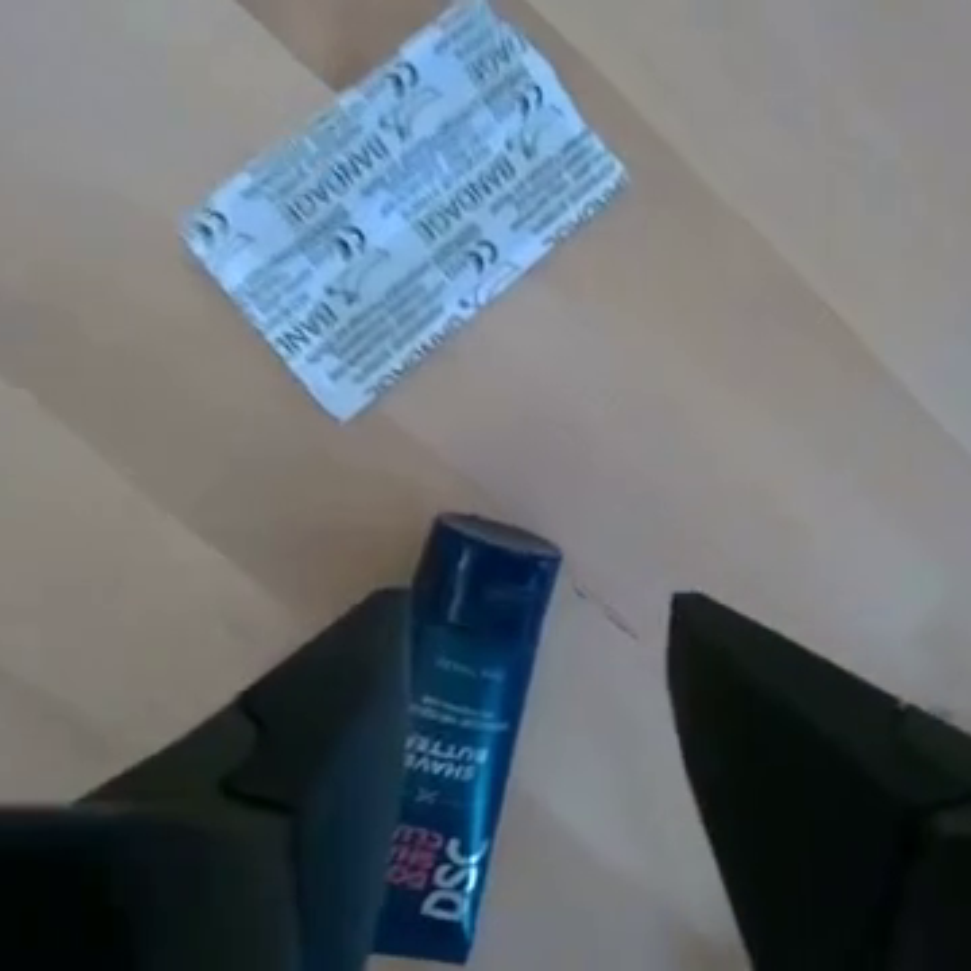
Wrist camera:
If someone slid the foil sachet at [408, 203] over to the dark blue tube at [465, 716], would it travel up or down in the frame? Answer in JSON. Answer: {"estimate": "down"}
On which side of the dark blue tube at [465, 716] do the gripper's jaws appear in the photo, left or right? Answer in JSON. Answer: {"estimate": "right"}
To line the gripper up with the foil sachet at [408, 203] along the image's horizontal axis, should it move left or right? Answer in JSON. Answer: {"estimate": "left"}
